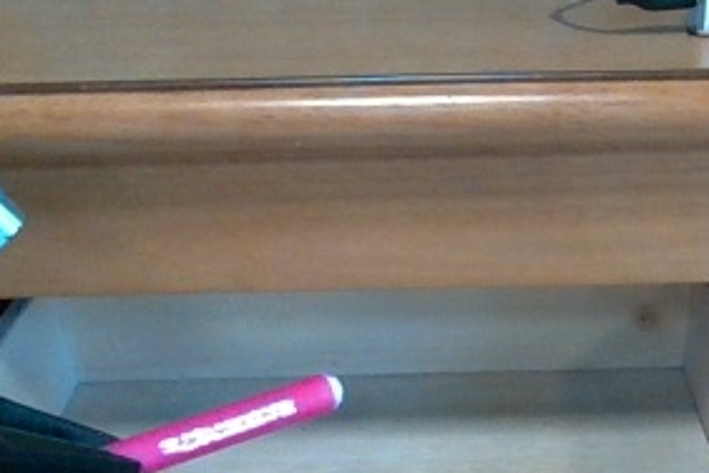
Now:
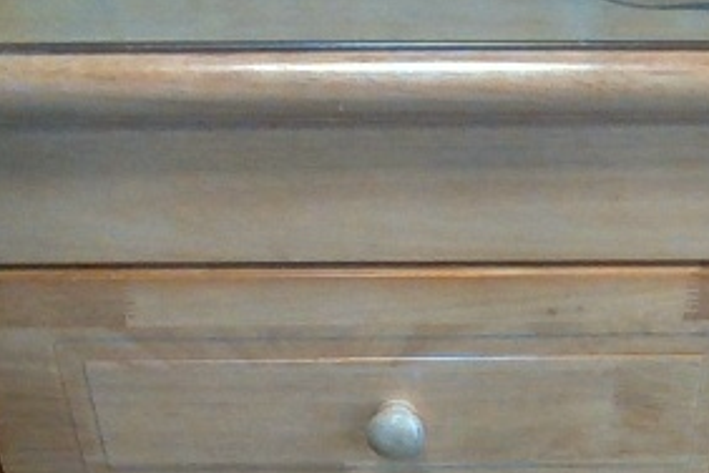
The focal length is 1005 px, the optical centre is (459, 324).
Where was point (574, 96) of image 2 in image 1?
[530, 128]
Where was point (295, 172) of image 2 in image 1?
[256, 205]
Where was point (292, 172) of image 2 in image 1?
[254, 205]
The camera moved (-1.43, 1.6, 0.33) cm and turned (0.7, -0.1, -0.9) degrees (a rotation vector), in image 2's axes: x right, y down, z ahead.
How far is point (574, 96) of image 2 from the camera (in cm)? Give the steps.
Match in image 1: (530, 128)
Lens distortion: small
Without the rotation = (530, 128) rotated by (-0.7, 0.1, 0.9) degrees = (535, 142)
Parallax in y = 142 - 96 = 46 px
Pixels from centre = 142 - 324 = -182 px
Depth = (focal length × move down - pixels from centre × move ahead) / parallax = (1005 × 1.6 - (-182) × 0.33) / 46 = (1608 - (-60.06)) / 46 = 1668.06 / 46 = 36.3 cm
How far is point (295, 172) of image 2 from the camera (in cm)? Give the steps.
Match in image 1: (256, 205)
Lens distortion: small
Without the rotation = (256, 205) rotated by (-0.7, 0.1, 0.9) degrees = (260, 214)
Parallax in y = 214 - 172 = 42 px
Pixels from centre = 214 - 324 = -110 px
Depth = (focal length × move down - pixels from centre × move ahead) / parallax = (1005 × 1.6 - (-110) × 0.33) / 42 = (1608 - (-36.3)) / 42 = 1644.3 / 42 = 39.1 cm
